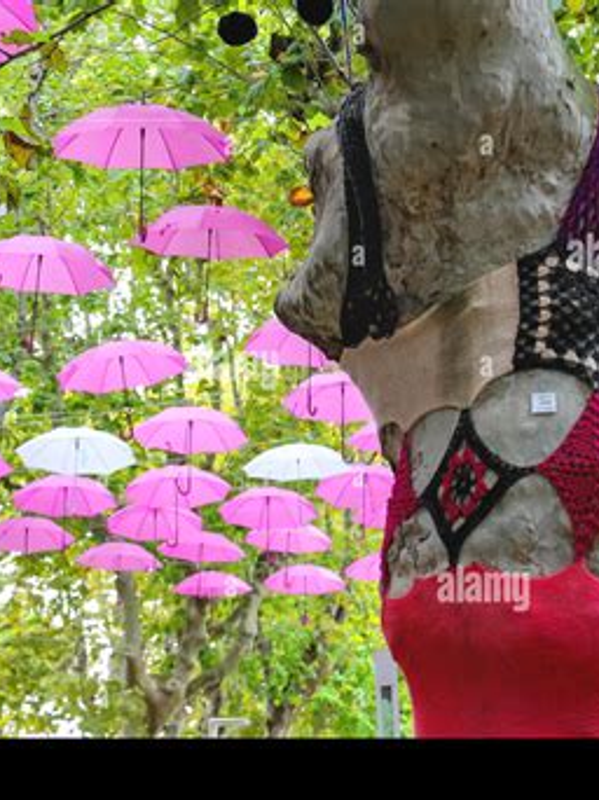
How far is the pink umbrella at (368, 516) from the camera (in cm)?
1332.8
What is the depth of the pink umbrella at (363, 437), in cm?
1196.1
